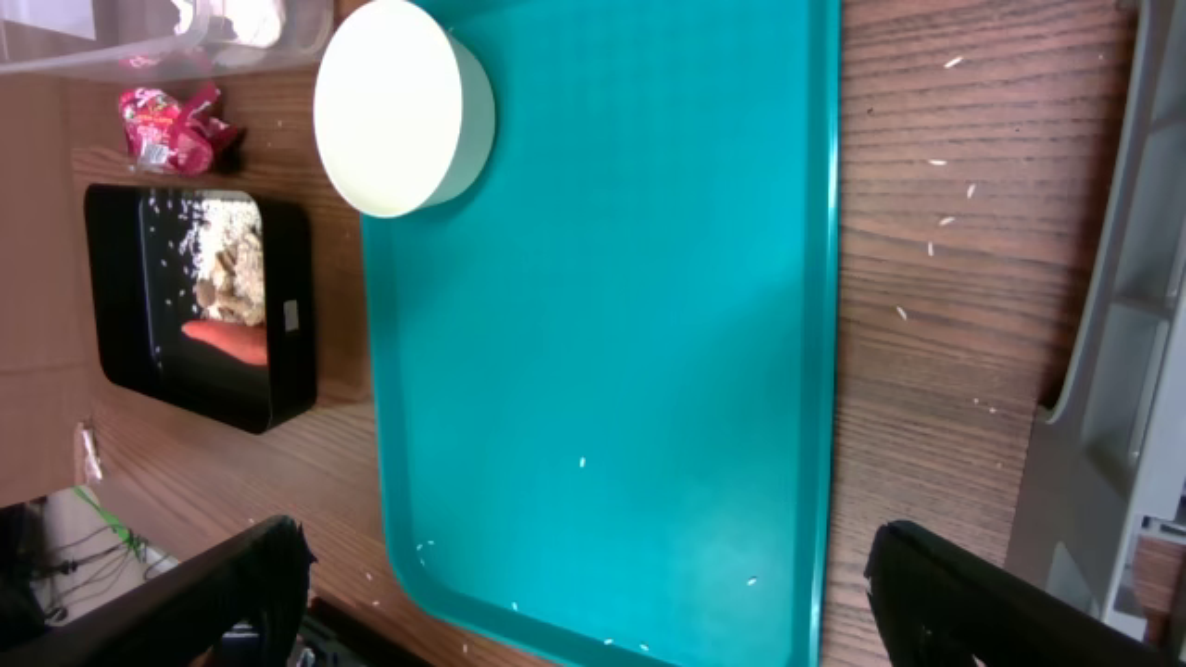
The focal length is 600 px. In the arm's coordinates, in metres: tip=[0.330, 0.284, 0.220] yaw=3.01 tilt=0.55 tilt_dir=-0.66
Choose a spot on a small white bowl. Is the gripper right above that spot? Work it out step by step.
Small white bowl: pixel (401, 99)
Spot straight below the gripper: (807, 339)
Error right in the picture ≈ -0.227 m
Error up in the picture ≈ 0.127 m
Picture right, in the arm's axes = (cos(yaw), sin(yaw)) = (cos(3.01), sin(3.01)) = (-0.991, 0.131)
Picture up, in the arm's axes = (-sin(yaw), cos(yaw)) = (-0.131, -0.991)
Move = error right × picture right + error up × picture up = -0.227 × (-0.991, 0.131) + 0.127 × (-0.131, -0.991) = (0.208, -0.156) m
Target = tip + move = (0.330, 0.284) + (0.208, -0.156) = (0.538, 0.128) m
Length of the move = √(0.208² + (-0.156)²) = 0.260 m
Lined up (within 0.02 m)? 0.260 ≥ 0.02, so no
